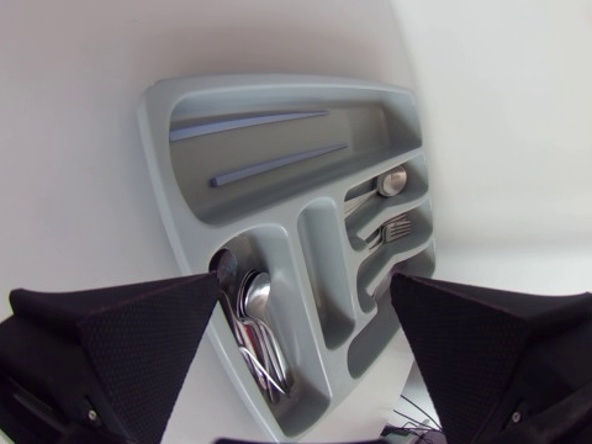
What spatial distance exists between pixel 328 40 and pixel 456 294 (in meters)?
0.329

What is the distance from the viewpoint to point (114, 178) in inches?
5.17

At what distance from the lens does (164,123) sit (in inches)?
4.78

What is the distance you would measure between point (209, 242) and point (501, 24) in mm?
704

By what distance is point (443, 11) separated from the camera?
0.445 m

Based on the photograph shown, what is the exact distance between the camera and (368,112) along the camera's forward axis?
34.9 centimetres

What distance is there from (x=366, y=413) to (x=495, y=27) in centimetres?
81.3

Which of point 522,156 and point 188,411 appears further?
point 522,156

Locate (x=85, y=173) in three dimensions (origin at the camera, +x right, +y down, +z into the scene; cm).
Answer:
(-11.4, -2.4, 11.8)

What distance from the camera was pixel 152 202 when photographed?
5.91 inches

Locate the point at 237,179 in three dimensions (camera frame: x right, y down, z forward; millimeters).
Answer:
(-41, -29, 192)

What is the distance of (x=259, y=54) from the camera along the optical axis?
209mm

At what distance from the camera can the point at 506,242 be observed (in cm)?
57.1

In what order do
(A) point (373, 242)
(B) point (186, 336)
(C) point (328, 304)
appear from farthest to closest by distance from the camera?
1. (A) point (373, 242)
2. (C) point (328, 304)
3. (B) point (186, 336)

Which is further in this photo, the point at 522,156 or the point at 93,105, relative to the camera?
the point at 522,156

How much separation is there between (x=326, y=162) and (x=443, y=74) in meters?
0.487

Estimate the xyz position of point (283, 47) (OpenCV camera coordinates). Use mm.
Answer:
(-14, -165, 230)

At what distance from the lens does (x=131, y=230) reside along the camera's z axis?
14.1cm

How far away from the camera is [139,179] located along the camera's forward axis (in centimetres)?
14.4

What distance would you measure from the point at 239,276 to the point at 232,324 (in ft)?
0.113

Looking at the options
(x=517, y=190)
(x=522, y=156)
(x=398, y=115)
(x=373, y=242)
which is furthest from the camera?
(x=517, y=190)

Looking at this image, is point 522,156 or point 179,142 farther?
point 522,156

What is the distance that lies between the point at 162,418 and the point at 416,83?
71.0 centimetres
